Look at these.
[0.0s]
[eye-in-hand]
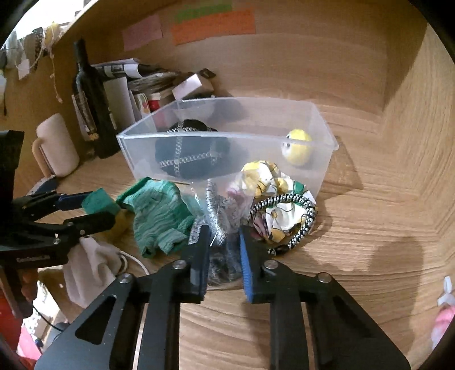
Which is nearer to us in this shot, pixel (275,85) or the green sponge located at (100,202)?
The green sponge located at (100,202).
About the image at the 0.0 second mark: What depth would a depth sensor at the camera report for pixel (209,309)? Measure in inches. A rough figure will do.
Approximately 4 inches.
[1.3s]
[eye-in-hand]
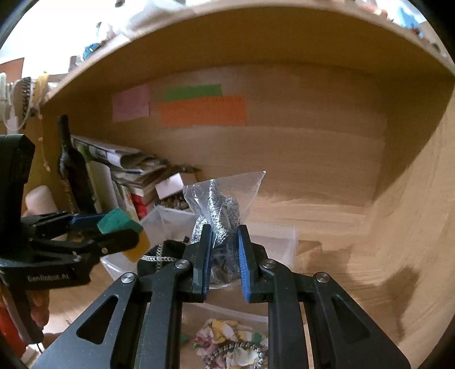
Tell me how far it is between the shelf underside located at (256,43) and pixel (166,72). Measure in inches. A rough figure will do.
Approximately 8 inches.
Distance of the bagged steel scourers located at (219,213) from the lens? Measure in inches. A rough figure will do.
Approximately 5 inches.
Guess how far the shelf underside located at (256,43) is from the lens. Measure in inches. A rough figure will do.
Approximately 6 inches.
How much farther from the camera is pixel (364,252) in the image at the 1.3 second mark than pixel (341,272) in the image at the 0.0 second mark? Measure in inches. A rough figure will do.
6 inches.
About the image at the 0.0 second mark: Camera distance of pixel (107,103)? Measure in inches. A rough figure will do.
Approximately 11 inches.
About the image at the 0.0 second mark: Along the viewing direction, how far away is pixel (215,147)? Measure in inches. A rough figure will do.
Approximately 6 inches.
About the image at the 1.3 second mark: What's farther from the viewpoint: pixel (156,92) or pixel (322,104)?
Pixel (156,92).
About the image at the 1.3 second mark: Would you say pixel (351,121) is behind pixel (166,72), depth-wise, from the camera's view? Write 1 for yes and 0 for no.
0
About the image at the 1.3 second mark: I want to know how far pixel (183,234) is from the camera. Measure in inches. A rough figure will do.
Approximately 13 inches.
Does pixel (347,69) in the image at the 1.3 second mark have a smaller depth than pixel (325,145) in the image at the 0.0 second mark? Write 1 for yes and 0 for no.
0
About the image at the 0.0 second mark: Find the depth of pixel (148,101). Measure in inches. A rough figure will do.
Approximately 13 inches.
